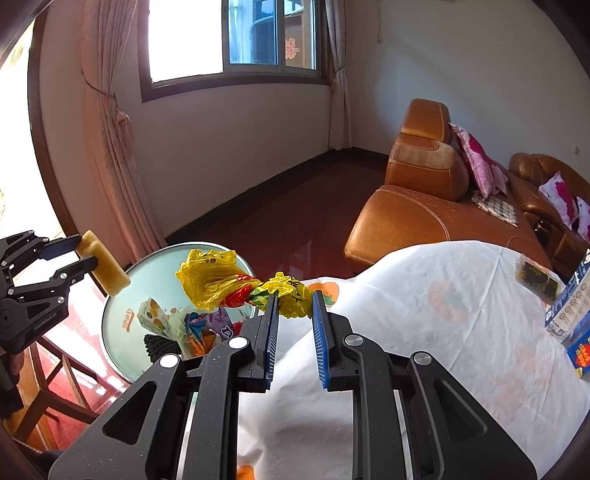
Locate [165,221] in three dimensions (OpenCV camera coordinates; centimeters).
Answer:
(-71.2, -11.5, 113.8)

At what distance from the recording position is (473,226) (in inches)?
28.50

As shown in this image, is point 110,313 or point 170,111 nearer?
point 110,313

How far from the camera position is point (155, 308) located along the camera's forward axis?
31.0 centimetres

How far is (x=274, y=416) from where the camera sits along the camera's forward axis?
0.427ft

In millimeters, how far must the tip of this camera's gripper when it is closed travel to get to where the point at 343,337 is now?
51

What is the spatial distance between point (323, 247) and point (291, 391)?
1175 mm

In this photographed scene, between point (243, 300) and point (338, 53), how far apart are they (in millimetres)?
2534

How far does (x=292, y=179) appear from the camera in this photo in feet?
6.593

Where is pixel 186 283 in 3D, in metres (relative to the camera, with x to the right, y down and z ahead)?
(-0.075, 0.029, 0.147)

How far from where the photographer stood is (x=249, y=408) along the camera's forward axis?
14.3cm

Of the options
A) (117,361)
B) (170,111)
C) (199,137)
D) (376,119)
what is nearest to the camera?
(117,361)

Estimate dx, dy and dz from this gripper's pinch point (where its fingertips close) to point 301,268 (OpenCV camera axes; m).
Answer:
(0.049, 0.101, 1.042)

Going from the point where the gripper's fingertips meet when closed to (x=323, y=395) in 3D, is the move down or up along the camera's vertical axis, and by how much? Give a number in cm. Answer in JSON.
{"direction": "down", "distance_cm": 8.1}

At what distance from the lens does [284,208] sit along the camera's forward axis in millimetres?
1646

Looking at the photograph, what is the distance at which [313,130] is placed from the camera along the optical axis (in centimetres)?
203.9

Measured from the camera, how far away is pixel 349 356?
0.238 feet

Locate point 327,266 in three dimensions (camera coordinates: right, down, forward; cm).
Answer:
(18.8, 12.8, 118.2)

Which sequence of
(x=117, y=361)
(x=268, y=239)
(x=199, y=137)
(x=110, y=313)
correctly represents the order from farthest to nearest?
(x=268, y=239) > (x=199, y=137) > (x=110, y=313) > (x=117, y=361)

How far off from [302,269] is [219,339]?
2.793 ft

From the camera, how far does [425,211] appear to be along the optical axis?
0.797 metres

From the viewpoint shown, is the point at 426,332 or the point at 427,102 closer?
the point at 426,332

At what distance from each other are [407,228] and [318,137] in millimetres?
1731

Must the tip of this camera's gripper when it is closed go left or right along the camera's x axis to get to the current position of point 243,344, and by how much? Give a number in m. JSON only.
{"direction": "left", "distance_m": 0.018}

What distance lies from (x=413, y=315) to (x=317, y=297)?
152 millimetres

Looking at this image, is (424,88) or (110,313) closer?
(110,313)
